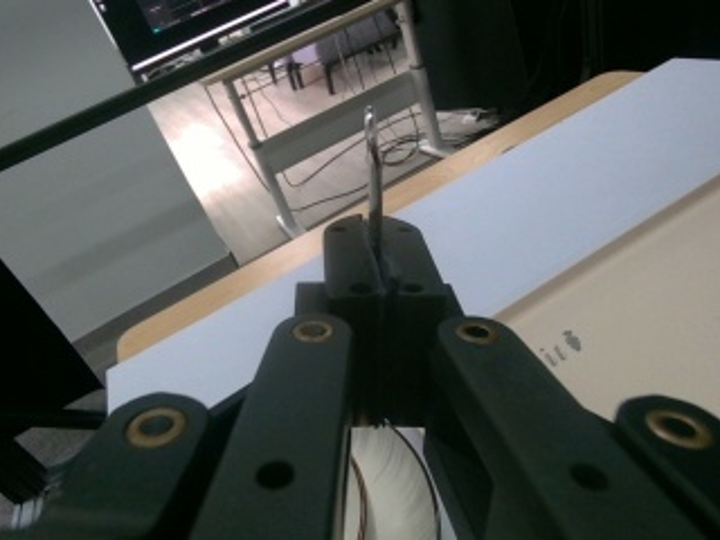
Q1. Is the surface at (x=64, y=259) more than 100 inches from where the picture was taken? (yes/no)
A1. no

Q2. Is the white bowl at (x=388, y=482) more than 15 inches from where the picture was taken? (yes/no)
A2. no

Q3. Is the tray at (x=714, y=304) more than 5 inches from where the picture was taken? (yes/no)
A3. yes

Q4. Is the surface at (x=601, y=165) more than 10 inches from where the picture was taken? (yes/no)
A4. yes

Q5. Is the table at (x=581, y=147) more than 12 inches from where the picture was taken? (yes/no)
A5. yes

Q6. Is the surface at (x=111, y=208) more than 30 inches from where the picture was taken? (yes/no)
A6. yes

